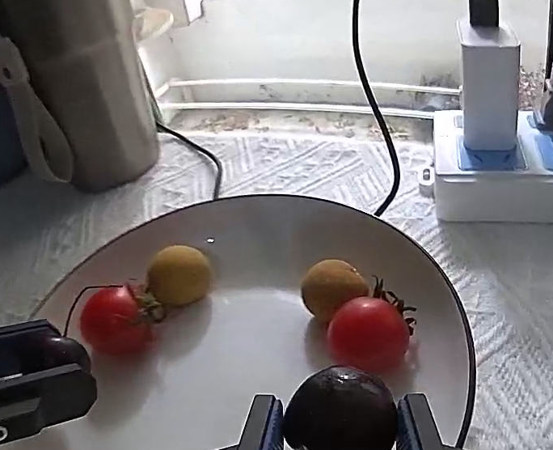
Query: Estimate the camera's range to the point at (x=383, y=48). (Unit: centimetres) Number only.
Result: 168.0
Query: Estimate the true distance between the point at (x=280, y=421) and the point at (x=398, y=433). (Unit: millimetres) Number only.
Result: 29
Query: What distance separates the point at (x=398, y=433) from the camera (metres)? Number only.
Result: 0.107
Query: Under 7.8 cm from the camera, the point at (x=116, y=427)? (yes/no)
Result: no
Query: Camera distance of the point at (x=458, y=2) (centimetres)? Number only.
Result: 147.8
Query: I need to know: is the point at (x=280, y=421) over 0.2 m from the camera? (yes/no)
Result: no
